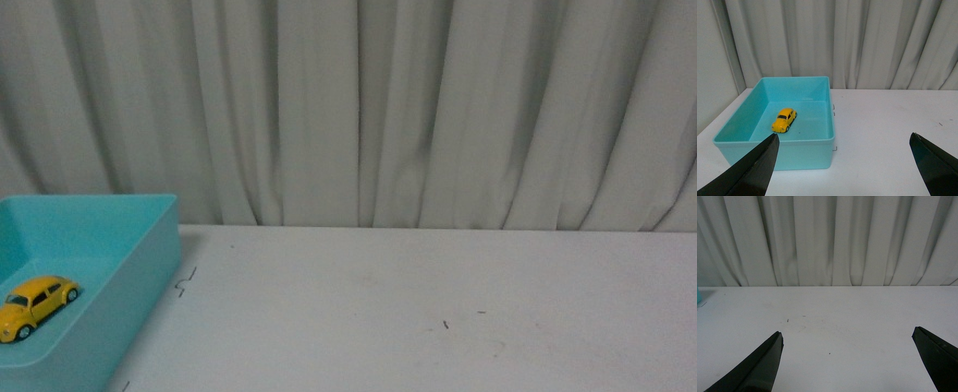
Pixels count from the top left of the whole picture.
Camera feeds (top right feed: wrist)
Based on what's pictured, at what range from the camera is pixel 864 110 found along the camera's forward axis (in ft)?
1.89

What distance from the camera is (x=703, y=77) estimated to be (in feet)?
1.60

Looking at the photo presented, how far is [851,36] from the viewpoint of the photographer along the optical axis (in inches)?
22.13

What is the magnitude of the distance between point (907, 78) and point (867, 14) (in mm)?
307

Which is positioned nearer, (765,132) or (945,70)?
(765,132)

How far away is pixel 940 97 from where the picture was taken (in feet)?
2.18

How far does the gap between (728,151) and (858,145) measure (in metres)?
0.30

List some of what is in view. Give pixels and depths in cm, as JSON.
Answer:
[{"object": "turquoise bin", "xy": [820, 153], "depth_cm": 33.3}]

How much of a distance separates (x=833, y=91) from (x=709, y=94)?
17.53 inches

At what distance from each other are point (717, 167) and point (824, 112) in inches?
12.90

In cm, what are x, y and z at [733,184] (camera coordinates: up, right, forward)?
(-3.2, -3.6, 6.2)

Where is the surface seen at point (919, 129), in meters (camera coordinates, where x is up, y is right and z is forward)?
(-0.090, 0.284, 0.496)

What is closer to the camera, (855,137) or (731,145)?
(731,145)

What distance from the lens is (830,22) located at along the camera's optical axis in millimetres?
545

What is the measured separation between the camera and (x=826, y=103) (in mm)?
590

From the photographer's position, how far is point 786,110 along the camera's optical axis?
0.48 metres

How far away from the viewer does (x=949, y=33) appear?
1.794 feet

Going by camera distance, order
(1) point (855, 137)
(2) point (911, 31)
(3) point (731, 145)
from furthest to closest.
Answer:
1. (2) point (911, 31)
2. (1) point (855, 137)
3. (3) point (731, 145)
